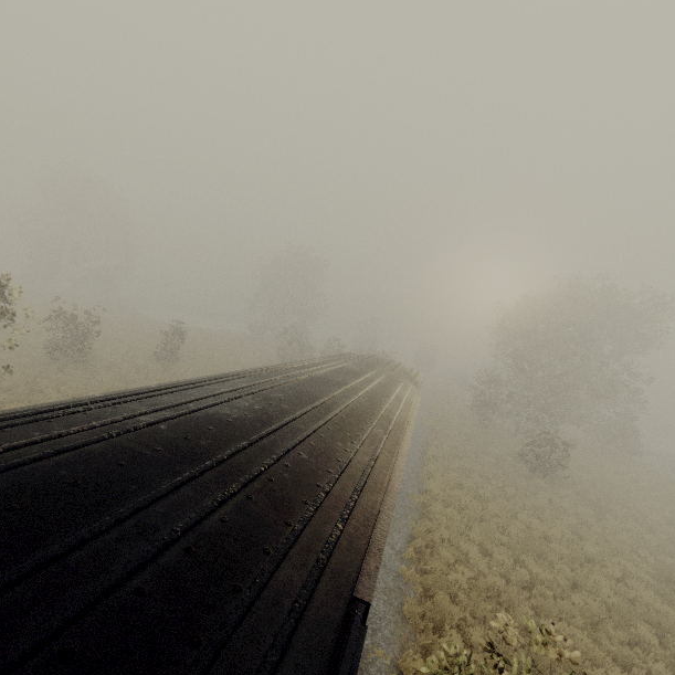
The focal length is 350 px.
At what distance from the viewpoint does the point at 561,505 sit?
18703 mm

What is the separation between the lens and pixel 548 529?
14.3 meters

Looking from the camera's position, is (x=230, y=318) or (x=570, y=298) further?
(x=230, y=318)

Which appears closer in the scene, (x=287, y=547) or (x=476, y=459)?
(x=287, y=547)

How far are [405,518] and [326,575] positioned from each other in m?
11.9

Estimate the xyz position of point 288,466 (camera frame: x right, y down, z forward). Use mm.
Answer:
(-444, 1182, 3196)

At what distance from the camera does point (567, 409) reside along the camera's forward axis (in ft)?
92.7

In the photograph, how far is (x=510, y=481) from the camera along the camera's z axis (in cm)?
1888

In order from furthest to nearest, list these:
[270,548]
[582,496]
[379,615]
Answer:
[582,496] > [379,615] > [270,548]

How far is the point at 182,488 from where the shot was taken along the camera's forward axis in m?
2.37

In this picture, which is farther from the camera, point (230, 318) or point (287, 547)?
point (230, 318)

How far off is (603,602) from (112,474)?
50.5ft

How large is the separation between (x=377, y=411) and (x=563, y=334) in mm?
27005

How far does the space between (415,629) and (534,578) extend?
5.42m

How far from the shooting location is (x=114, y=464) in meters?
2.41

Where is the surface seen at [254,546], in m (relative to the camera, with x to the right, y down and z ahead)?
(-0.51, 1.28, 2.14)

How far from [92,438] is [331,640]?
86.4 inches

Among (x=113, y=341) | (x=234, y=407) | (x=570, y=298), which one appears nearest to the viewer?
(x=234, y=407)

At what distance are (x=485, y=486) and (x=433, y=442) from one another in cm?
509
